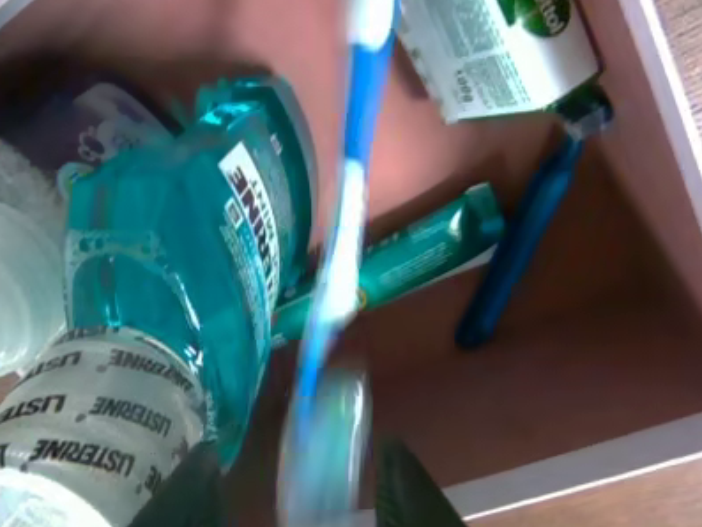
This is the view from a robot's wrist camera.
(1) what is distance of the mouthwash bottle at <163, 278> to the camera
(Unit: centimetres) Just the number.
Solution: 10.2
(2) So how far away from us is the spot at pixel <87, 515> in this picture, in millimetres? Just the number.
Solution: 73
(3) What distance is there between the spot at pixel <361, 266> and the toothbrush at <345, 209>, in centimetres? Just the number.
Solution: 2.4
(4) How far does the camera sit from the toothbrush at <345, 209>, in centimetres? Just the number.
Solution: 23.3
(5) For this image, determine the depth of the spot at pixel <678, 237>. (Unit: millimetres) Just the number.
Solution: 174
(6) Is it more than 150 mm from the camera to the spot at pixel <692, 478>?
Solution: yes
